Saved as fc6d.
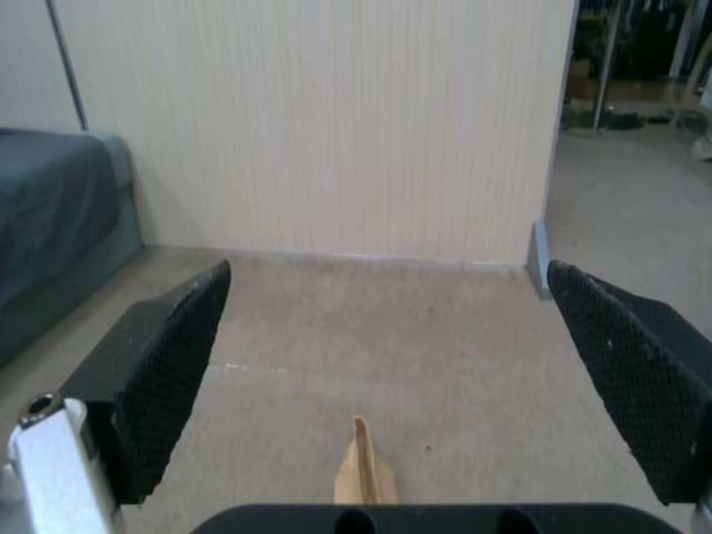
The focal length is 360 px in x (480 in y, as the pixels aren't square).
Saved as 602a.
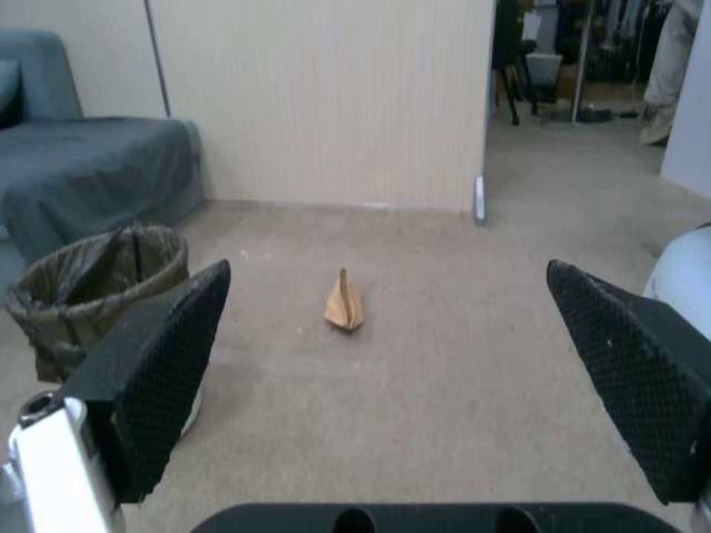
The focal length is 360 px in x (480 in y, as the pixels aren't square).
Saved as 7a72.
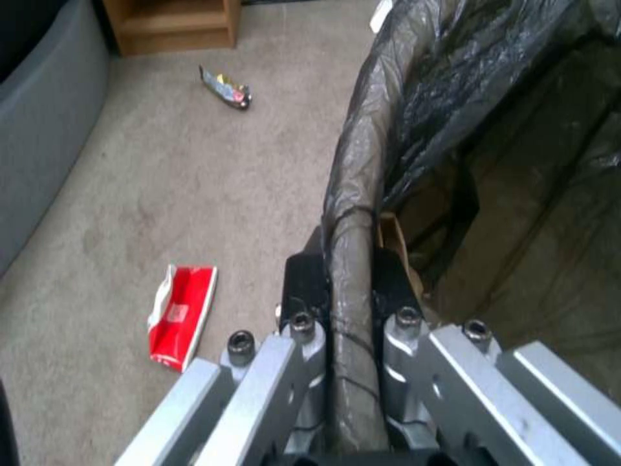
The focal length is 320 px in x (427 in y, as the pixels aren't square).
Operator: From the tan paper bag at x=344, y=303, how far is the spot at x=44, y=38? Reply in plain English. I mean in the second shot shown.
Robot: About 158.6 centimeters.
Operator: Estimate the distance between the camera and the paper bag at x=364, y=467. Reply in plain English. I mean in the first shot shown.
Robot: 55.4 centimeters.
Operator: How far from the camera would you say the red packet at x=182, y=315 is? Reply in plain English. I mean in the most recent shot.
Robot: I'd say 54.2 centimeters.
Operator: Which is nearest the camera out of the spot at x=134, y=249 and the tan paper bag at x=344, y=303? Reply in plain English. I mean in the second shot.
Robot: It's the spot at x=134, y=249.
